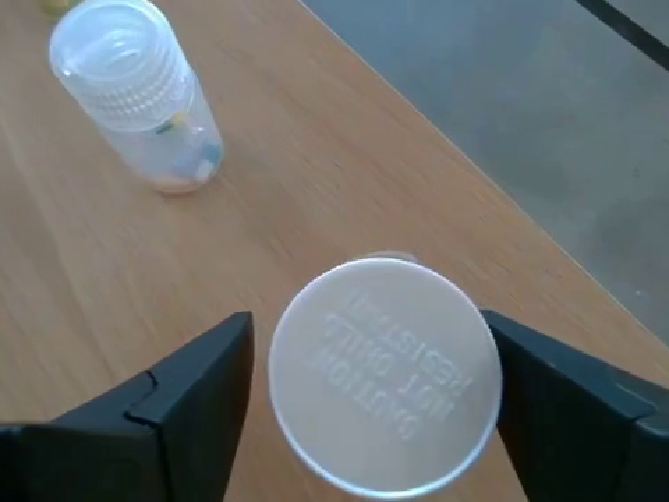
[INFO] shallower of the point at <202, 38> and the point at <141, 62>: the point at <141, 62>
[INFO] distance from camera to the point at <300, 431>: 0.084 m
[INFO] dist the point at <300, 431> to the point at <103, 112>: 0.101 m
